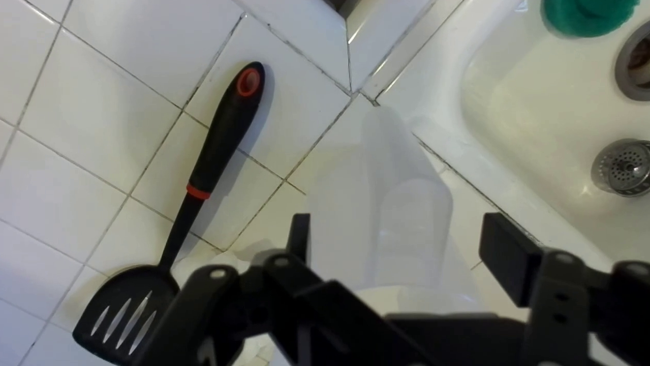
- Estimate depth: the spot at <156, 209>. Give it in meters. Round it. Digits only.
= 0.39
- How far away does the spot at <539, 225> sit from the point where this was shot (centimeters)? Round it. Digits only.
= 38
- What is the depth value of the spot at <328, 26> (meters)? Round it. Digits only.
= 0.30
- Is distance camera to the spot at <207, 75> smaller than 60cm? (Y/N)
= Y
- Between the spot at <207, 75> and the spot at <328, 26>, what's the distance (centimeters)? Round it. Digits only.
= 11
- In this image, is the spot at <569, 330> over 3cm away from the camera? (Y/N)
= Y
